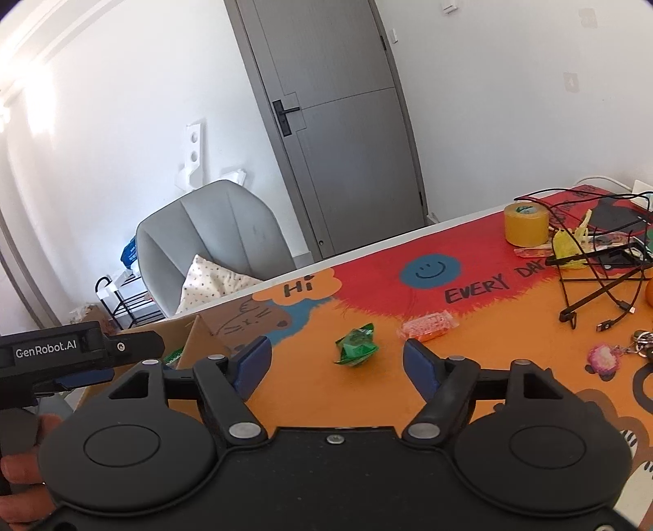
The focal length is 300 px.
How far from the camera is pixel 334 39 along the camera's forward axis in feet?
4.76

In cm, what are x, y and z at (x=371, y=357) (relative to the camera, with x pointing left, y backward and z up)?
(-4.1, -34.1, -10.1)

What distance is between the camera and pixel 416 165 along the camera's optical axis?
1.90 m

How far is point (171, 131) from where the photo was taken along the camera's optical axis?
156.4cm

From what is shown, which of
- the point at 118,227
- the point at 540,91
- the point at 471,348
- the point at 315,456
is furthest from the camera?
the point at 118,227

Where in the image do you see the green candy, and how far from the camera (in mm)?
[355,345], 320 mm

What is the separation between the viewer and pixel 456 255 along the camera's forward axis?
0.46 metres

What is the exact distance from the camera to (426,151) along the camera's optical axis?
66.28 inches

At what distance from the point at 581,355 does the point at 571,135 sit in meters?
0.68

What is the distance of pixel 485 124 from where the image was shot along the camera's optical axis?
0.98 meters

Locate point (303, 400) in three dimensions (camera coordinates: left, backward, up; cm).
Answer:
(3.5, -31.3, -14.4)

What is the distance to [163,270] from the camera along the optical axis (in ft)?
2.64

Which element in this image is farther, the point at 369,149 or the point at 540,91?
the point at 369,149

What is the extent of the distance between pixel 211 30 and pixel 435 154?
156.3cm

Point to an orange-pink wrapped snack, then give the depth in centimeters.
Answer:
[429, 327], 32.9 centimeters

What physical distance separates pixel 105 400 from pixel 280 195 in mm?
1914

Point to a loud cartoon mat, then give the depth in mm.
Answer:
(367, 294), 445 mm

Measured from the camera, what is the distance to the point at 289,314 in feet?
1.50

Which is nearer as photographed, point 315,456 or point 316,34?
point 315,456

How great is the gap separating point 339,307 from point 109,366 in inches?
13.33
